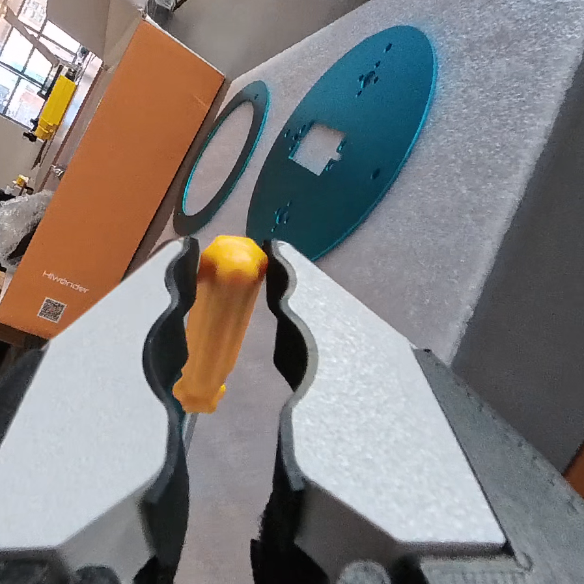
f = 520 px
far object the orange box near x=113, y=181 vs the yellow screwdriver near x=221, y=316 - the orange box
d(the orange box near x=113, y=181, the yellow screwdriver near x=221, y=316) - 347 mm
distance from point x=187, y=432 to point x=150, y=366 - 162 mm
farthest of point x=402, y=538 and point x=191, y=371 - point x=191, y=371
